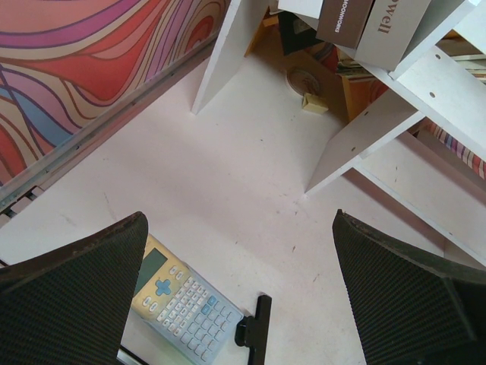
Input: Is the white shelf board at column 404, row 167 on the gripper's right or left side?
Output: right
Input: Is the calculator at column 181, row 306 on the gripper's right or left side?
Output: left
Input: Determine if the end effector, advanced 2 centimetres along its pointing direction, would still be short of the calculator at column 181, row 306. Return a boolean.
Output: true
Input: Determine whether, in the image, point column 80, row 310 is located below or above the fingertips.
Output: below
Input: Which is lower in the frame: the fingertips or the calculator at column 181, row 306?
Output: the calculator at column 181, row 306
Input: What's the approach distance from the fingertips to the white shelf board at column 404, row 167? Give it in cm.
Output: 23.5 centimetres
